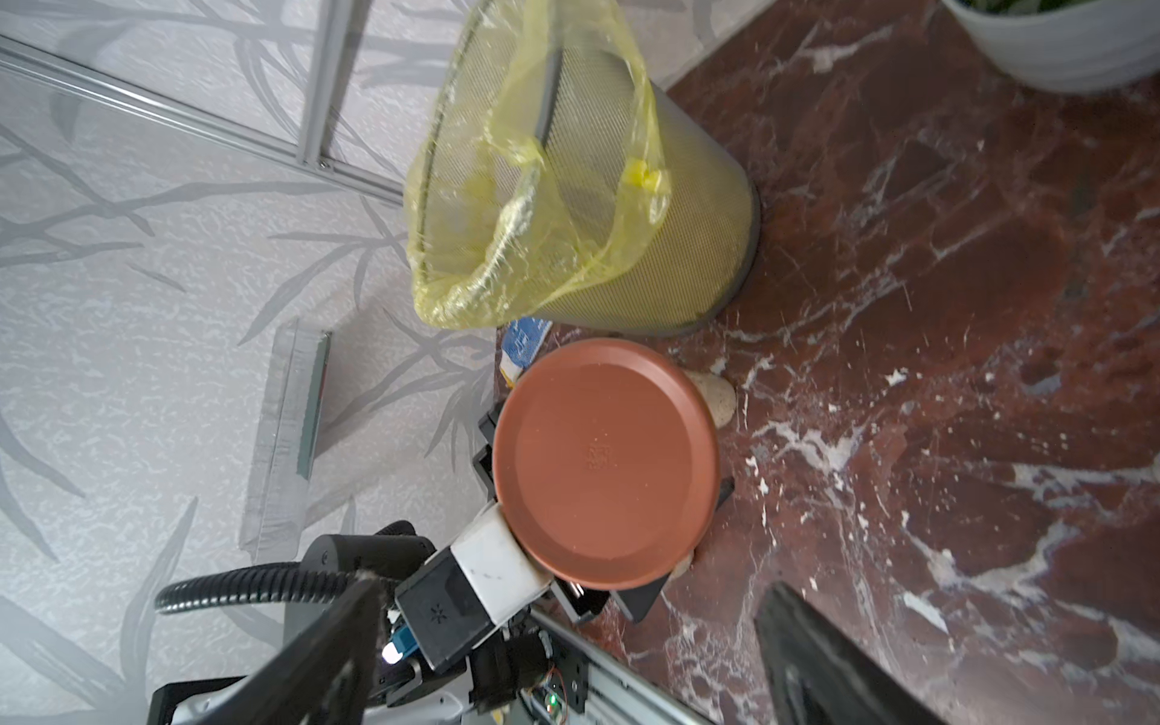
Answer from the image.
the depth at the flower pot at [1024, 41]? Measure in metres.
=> ~0.216 m
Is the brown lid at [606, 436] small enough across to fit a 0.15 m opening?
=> yep
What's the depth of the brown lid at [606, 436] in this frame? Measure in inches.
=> ~5.6 in
